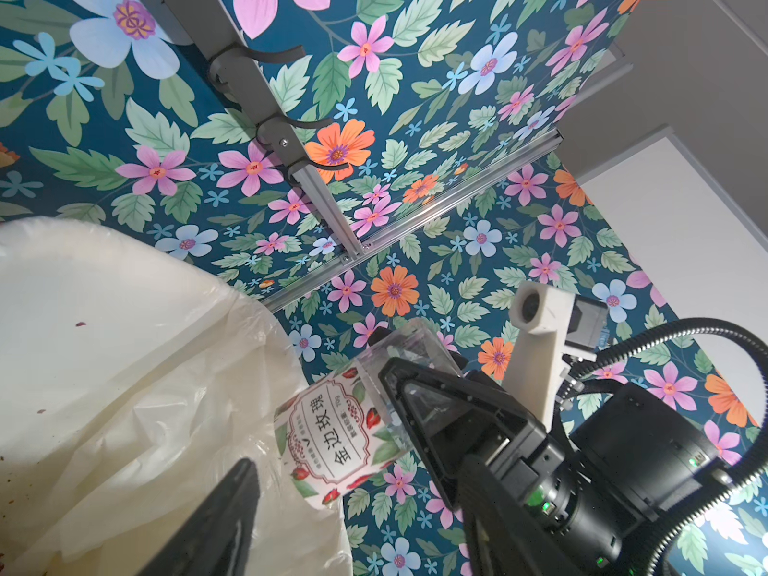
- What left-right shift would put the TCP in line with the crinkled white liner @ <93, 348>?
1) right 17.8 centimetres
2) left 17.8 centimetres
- 2) left 17.8 centimetres
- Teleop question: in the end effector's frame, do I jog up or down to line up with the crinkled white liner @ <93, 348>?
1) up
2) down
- 2) down
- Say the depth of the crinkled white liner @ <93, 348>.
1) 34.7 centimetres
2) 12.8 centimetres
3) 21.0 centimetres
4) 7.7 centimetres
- 3) 21.0 centimetres
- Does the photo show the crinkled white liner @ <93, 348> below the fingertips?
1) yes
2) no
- 2) no
